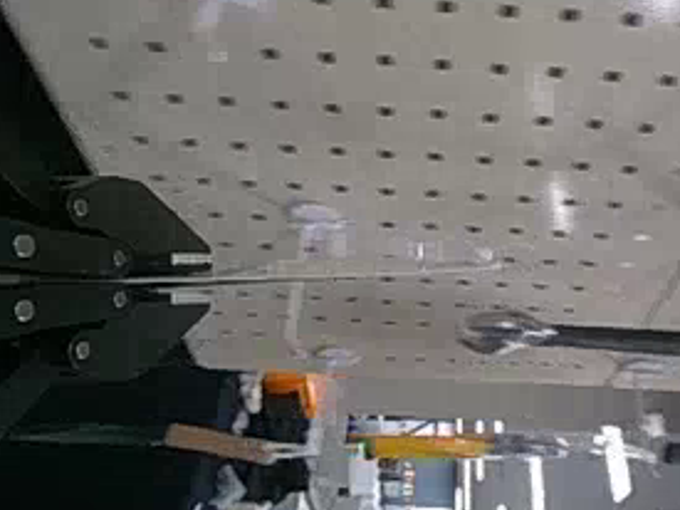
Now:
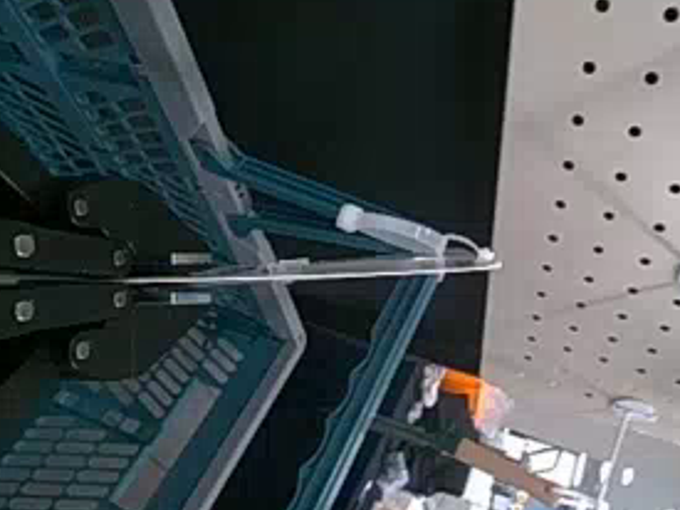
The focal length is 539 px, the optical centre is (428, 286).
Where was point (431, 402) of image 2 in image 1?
[256, 407]
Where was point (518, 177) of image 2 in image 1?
[104, 159]
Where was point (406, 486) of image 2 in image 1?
[244, 497]
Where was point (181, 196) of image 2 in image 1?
out of view
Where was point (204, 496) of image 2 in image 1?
out of view
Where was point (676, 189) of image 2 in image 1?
[240, 146]
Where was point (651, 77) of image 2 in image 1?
[159, 47]
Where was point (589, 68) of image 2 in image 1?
[103, 44]
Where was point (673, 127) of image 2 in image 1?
[201, 90]
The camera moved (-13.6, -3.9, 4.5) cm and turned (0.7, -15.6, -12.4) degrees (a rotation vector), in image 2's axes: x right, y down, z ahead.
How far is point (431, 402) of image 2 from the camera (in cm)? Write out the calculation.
Same point in image 1: (256, 407)
Lens distortion: small
Without the rotation = (256, 407) rotated by (-0.7, 15.6, 12.4) degrees = (386, 385)
Shift in x = 386 − 431 = -45 px
Pixels from centre = 386 − 428 = -42 px
Depth = (focal length × move right − pixels from centre × move ahead) ÷ shift = (539 × (-13.6) − (-42) × 4.5) ÷ (-45) = (-7330.4 − (-189)) ÷ (-45) = -7141.4 ÷ (-45) = 158.7 cm
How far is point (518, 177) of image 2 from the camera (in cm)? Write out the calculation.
Same point in image 1: (104, 159)
Lens distortion: small
Without the rotation = (104, 159) rotated by (-0.7, 15.6, 12.4) degrees = (308, 134)
Shift in x = 308 − 518 = -210 px
Pixels from centre = 308 − 428 = -120 px
Depth = (focal length × move right − pixels from centre × move ahead) ÷ shift = (539 × (-13.6) − (-120) × 4.5) ÷ (-210) = (-7330.4 − (-540)) ÷ (-210) = -6790.4 ÷ (-210) = 32.3 cm
